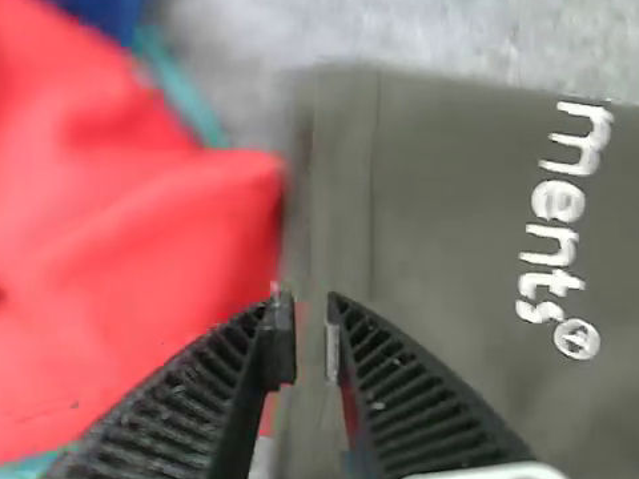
Q1. The spot at (418, 367) — depth?
[1] 0.100 m
[2] 0.057 m
A1. 1

Q2. Need depth of the spot at (96, 455) from the camera.
[1] 0.181 m
[2] 0.083 m
A2. 2

Q3. Depth estimate for the spot at (228, 232), please.
[1] 0.226 m
[2] 0.373 m
[3] 0.137 m
A3. 3

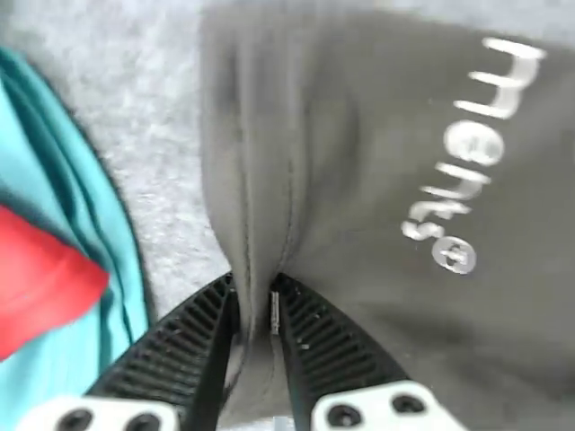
Q4. The spot at (365, 414) — depth?
[1] 0.070 m
[2] 0.109 m
A4. 1

Q5. Need depth of the spot at (544, 188) from the camera.
[1] 0.495 m
[2] 0.252 m
[3] 0.128 m
[4] 0.971 m
A5. 3

Q6. Depth estimate for the spot at (437, 50), please.
[1] 0.531 m
[2] 0.322 m
[3] 0.195 m
[4] 0.118 m
A6. 4

